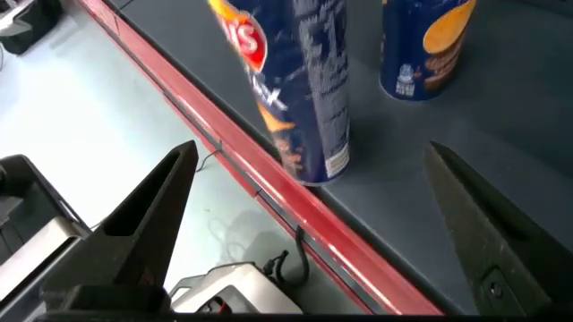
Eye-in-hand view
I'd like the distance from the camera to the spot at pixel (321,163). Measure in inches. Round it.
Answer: I'd estimate 9 in.
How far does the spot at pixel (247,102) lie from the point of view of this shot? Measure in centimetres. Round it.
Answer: About 33 cm.
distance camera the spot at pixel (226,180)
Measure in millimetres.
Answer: 1328 mm or so.
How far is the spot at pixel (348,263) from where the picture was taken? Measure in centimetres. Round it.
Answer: I'd estimate 26 cm.
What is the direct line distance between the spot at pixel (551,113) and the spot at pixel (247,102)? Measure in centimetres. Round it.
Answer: 28 cm or so.
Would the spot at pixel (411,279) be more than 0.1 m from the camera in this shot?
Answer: yes
